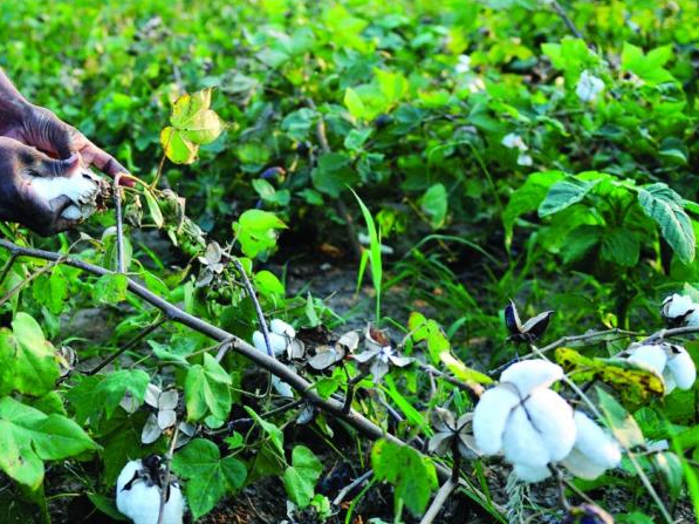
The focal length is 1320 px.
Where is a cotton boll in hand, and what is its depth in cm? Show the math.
Position in the image: (74, 191)
Edge pixels: (32, 185), (103, 198)
Size in the image = sqrt((103 - 32)**2 + (198 - 185)**2) = 72 px
Real size ~ 6.8 cm
Distance from the camera = focal length * real size / size in the image = 1320 * 6.8 / 72 = 124.7 cm
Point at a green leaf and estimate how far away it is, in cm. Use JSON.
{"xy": [33, 441], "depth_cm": 109.8}
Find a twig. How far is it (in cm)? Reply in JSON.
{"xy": [201, 328], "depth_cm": 121.3}
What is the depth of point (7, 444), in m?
1.083
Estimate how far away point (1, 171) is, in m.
1.230
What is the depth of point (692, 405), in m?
1.212
